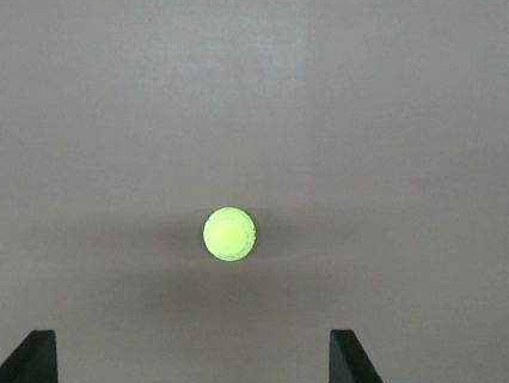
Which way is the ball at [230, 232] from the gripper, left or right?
right
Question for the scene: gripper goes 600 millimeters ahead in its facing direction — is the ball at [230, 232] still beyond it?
no
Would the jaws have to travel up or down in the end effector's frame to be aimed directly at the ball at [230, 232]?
down
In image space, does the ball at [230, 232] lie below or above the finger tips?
above
